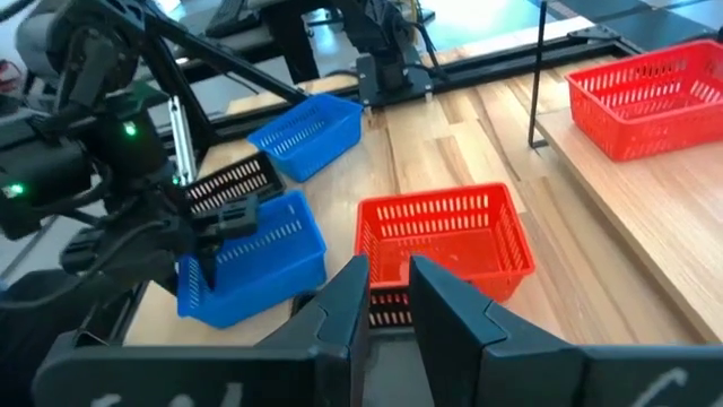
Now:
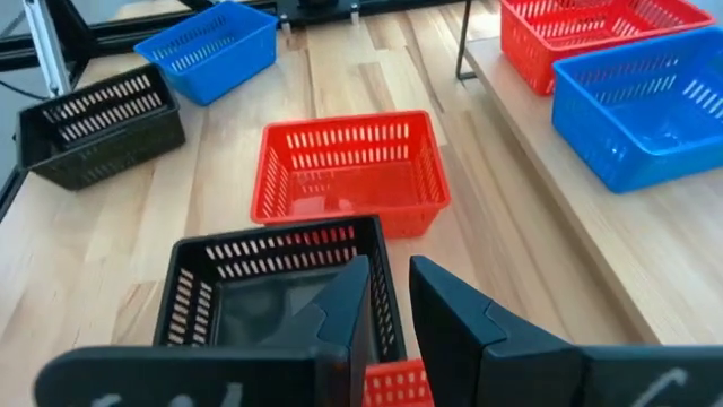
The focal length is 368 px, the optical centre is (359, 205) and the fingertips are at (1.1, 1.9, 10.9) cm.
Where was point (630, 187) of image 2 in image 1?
out of view
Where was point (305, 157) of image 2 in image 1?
[393, 227]
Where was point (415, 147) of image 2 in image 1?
[495, 216]
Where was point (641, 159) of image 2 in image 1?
out of view
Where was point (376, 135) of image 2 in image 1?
[458, 206]
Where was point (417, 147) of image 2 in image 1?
[497, 216]
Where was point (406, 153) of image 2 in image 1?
[486, 221]
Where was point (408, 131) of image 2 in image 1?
[487, 202]
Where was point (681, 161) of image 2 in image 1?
out of view
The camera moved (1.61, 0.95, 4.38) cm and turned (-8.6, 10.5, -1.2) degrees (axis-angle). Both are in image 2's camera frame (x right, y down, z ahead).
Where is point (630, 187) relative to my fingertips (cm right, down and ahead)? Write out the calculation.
In image 1: out of view, so can't triangulate
Depth ≈ 26.8 cm
Right of the camera ≈ 20.1 cm
Down from the camera ≈ -1.4 cm
From the fingertips = (right, down, depth) - fingertips = (20.1, -1.4, 26.8) - (1.1, 1.9, 10.9) = (19.0, -3.3, 15.9) cm
Between the fingers? no
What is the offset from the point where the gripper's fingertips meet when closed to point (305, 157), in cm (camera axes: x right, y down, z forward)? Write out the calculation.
In image 1: (393, 227)
Lens distortion: small
Without the rotation = (393, 227) rotated by (8.6, -10.5, 1.2) degrees = (325, 171)
Disparity in x = 325 - 305 = 20 px
Pixels from centre = 325 - 359 = -34 px
Depth = (focal length × move right - pixels from centre × move ahead) / disparity = (368 × 1.61 - (-34) × 4.38) / 20 = (592.48 - (-148.92)) / 20 = 741.4 / 20 = 37.1 cm
Right of the camera = (x - centre x) × depth / focal length = (305 - 359) × 37.1 / 368 = -5.4 cm
Down from the camera = (y - centre y) × depth / focal length = (157 - 205) × 37.1 / 368 = -4.8 cm
From the fingertips = (right, down, depth) - fingertips = (-5.4, -4.8, 37.1) - (1.1, 1.9, 10.9) = (-6.5, -6.7, 26.2) cm
Between the fingers? no
